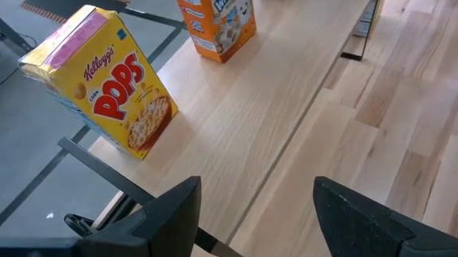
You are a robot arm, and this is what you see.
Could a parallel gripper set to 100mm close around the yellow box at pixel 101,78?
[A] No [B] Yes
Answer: B
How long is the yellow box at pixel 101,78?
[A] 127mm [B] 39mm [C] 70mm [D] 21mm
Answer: A
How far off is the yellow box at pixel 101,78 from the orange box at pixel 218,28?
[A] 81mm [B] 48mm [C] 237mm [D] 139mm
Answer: D
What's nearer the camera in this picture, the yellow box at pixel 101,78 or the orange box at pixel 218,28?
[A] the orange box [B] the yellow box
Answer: B
